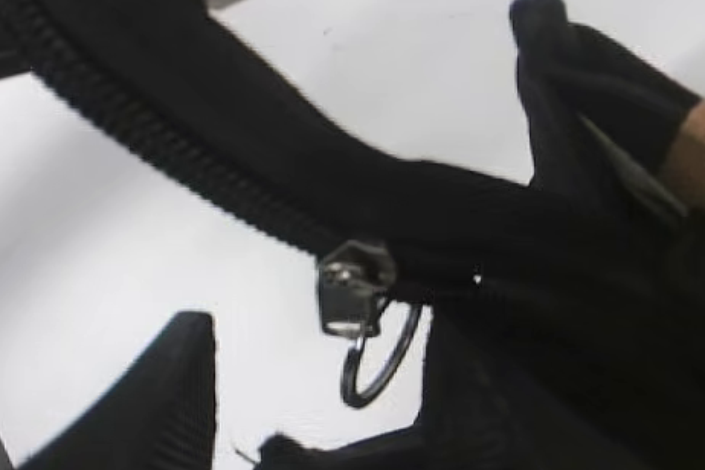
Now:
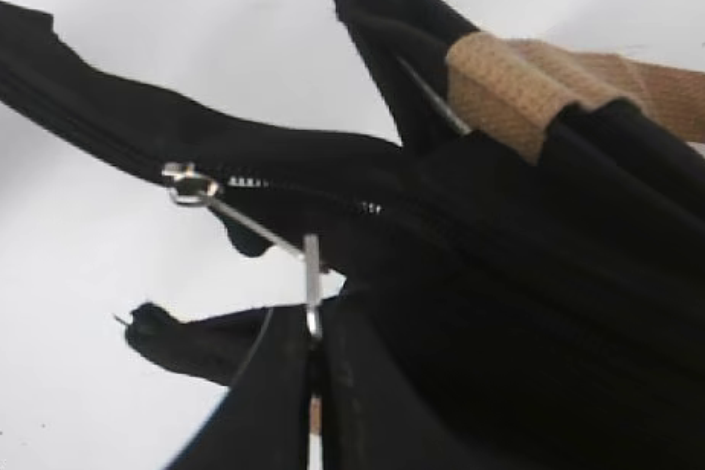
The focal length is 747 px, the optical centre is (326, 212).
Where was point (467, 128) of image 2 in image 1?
[683, 207]
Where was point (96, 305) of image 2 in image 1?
hidden
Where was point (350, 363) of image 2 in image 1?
on the gripper
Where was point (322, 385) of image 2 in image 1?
on the gripper
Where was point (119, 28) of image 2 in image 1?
hidden
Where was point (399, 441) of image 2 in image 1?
on the gripper
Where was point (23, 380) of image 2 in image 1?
hidden
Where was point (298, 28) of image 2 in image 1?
[386, 69]
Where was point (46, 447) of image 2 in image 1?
out of view
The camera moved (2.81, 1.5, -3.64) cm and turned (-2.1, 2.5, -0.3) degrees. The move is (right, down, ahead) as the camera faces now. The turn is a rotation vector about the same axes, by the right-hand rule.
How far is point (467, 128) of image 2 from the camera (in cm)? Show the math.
Match in image 1: (683, 207)
Lens distortion: small
Without the rotation = (683, 207) rotated by (2.1, -2.5, 0.3) degrees = (644, 182)
Disparity in x = 644 − 467 = 177 px
Pixels from centre = 644 − 326 = 318 px
Depth = (focal length × move right − pixels from centre × move ahead) ÷ disparity = (747 × 2.81 − 318 × (-3.64)) ÷ 177 = (2099.07 − (-1157.52)) ÷ 177 = 3256.59 ÷ 177 = 18.4 cm
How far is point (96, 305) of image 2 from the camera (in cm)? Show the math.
Match in image 1: hidden, so can't triangulate
Depth by eye ≈ 40.3 cm
